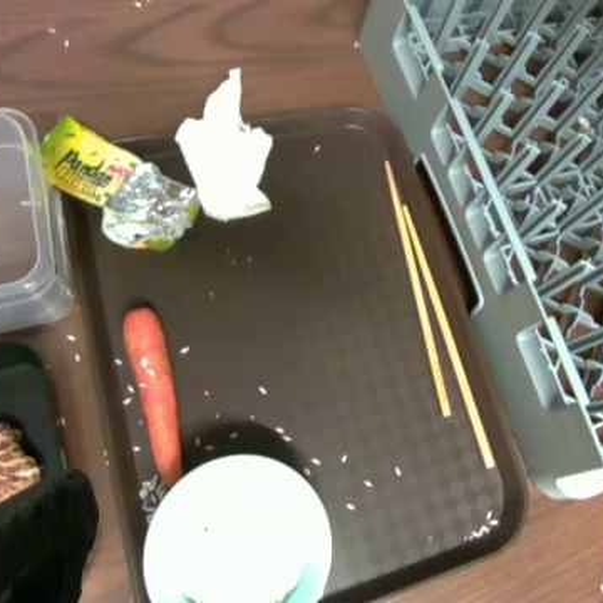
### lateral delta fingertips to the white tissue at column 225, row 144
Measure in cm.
left by 10.9cm

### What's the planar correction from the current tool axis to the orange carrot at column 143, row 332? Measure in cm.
left by 15.6cm, then down by 12.4cm

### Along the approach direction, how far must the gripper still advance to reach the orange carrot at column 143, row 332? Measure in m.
approximately 0.279m

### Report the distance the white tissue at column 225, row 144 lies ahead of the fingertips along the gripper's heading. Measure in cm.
approximately 39.7cm

